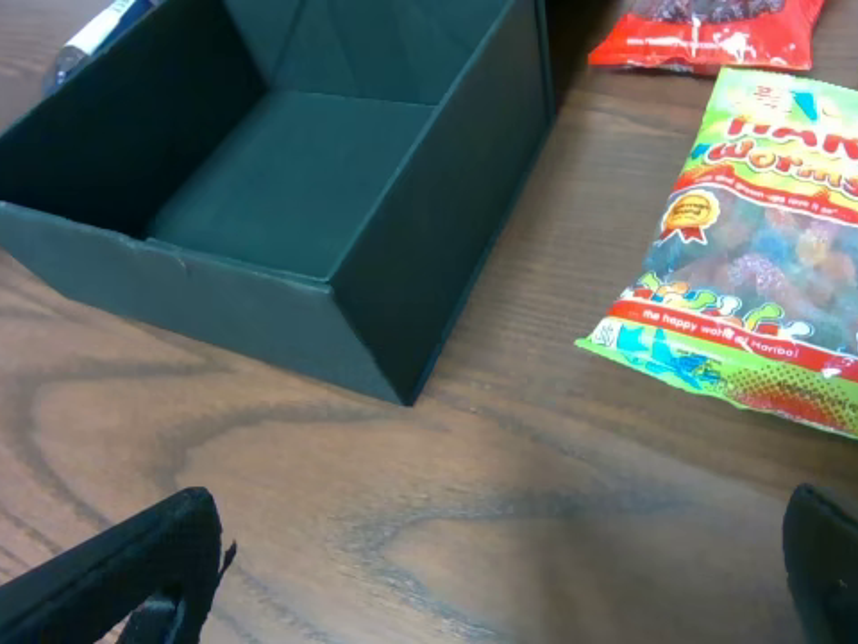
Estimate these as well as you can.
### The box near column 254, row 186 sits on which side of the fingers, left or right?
left

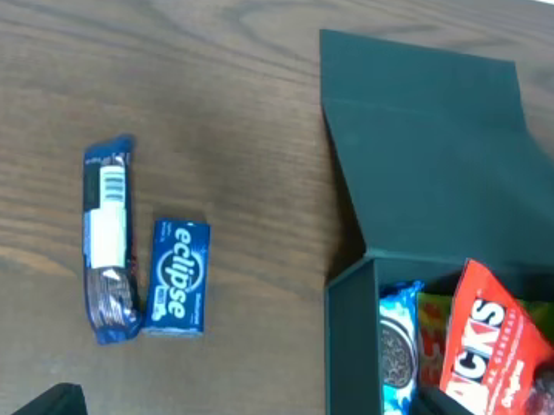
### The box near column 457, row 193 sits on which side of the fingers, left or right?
right

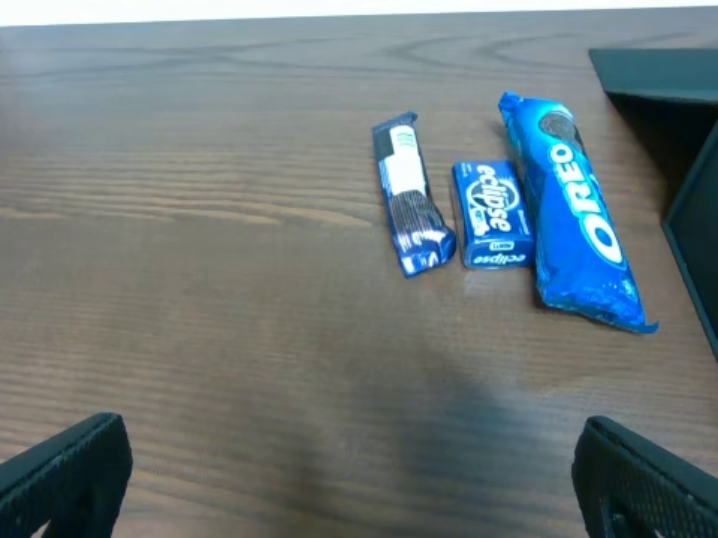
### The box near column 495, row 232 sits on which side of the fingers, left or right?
right

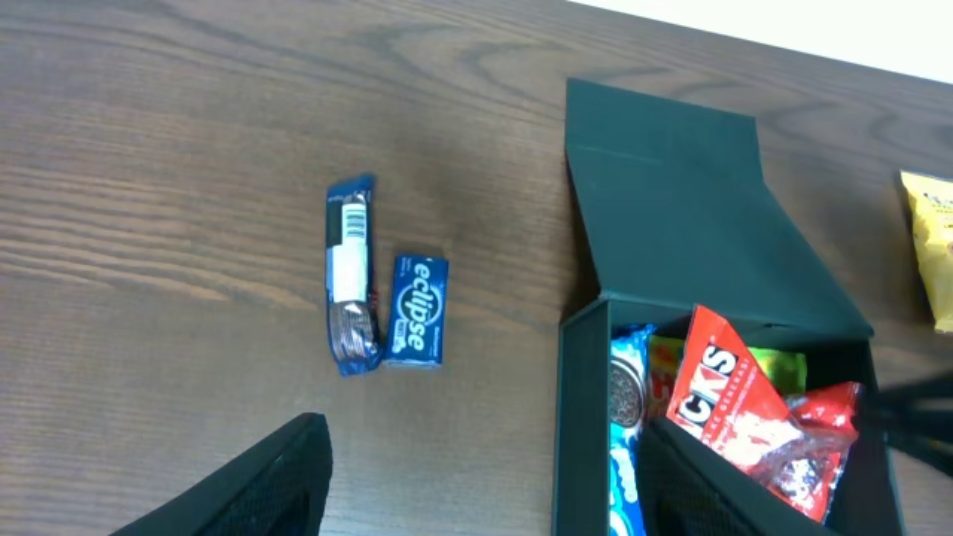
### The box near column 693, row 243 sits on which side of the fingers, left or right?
right

